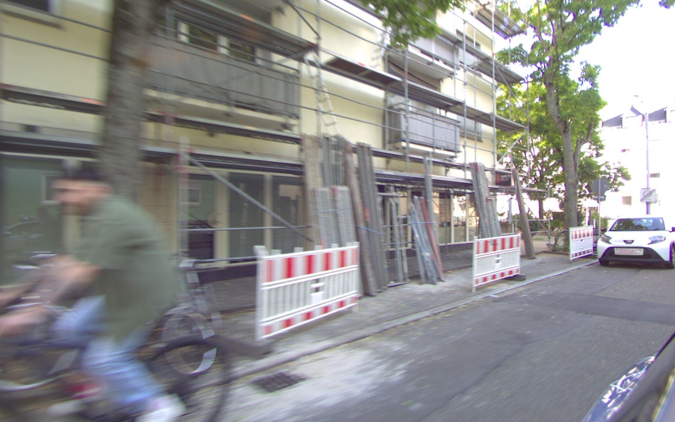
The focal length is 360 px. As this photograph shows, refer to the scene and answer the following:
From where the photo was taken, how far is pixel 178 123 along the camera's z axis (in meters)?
6.54

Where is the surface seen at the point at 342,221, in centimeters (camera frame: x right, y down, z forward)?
(9, 18, 657)

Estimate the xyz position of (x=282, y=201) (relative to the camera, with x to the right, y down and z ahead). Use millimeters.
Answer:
(-1343, -231, 8627)

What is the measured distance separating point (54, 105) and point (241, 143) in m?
3.32

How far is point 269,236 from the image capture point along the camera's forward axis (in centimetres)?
840

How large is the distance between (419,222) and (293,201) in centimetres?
312

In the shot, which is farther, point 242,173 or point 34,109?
point 242,173

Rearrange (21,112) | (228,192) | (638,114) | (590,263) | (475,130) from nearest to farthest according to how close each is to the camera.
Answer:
(21,112) → (228,192) → (590,263) → (475,130) → (638,114)

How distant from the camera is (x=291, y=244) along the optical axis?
8819mm

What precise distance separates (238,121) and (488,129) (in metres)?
11.6

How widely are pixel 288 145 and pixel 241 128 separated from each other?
1.85 m

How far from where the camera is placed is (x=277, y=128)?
330 inches

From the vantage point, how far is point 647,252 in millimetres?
10181

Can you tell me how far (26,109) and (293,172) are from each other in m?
4.69

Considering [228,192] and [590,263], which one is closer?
[228,192]

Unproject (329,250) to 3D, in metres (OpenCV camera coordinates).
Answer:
(-0.12, 0.54, 5.20)

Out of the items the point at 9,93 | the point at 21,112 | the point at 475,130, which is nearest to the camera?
the point at 9,93

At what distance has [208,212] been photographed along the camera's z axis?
754cm

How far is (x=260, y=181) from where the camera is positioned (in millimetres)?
8263

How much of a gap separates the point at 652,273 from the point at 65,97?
1256cm

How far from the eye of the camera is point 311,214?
6.36 meters

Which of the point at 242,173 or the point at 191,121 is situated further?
the point at 242,173

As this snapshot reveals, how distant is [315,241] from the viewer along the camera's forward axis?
250 inches
